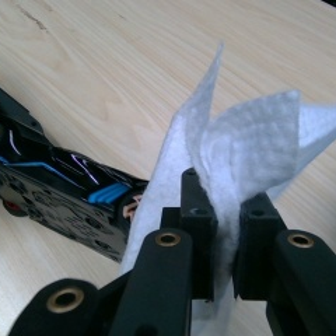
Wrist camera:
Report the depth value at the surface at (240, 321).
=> 6.6 in
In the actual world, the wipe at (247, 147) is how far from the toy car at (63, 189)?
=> 3.5 in
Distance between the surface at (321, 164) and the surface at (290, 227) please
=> 2.7 in
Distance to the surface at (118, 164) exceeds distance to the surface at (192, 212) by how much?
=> 5.9 in
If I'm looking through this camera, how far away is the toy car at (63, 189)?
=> 5.5 in
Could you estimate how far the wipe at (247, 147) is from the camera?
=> 3.4 in
